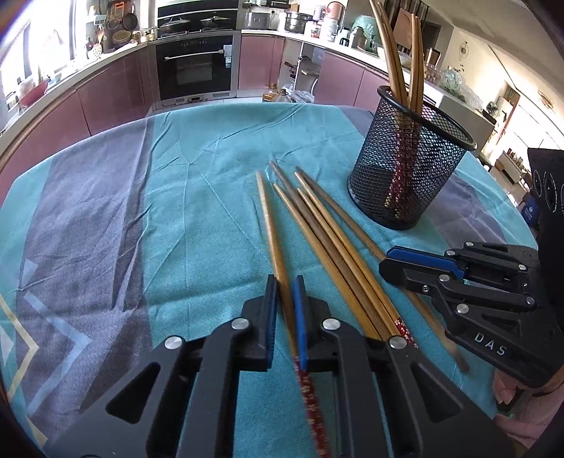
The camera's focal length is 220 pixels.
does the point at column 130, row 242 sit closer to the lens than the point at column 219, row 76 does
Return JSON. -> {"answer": true}
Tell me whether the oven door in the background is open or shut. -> The oven door is shut.
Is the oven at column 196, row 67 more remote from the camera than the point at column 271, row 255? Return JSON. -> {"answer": true}
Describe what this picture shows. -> Black gripper jaws reach over a table covered with a blue and grey cloth, where several wooden sticks lie beside a black mesh cup holding more sticks, with a kitchen in the background.
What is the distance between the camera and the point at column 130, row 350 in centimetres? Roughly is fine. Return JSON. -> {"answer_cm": 9}
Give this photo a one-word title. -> Chopsticks
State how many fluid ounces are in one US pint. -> There are 16 US fluid ounces in one US pint.
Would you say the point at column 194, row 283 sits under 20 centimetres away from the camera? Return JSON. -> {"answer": true}
